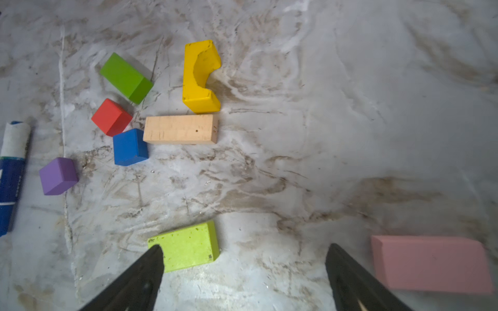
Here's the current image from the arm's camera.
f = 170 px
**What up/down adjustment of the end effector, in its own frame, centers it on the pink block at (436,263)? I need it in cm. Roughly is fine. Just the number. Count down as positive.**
3

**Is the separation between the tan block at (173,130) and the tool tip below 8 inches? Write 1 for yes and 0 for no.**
1

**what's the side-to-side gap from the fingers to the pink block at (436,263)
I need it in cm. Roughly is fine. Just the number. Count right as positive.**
13

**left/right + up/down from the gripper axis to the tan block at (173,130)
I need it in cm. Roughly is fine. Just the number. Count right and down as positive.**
(-7, -3)

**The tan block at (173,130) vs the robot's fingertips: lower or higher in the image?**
higher

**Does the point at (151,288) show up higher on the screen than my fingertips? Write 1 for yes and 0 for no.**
0

